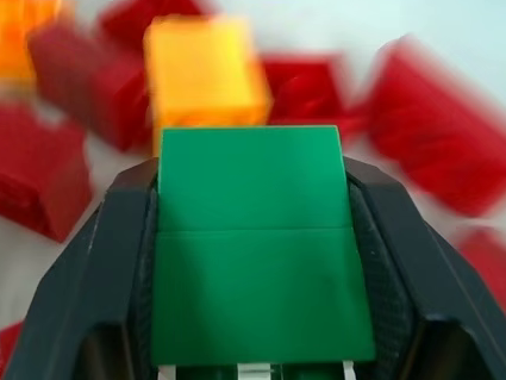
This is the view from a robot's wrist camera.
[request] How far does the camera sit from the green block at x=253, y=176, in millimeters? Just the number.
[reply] 81
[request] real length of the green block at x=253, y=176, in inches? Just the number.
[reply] 1.3
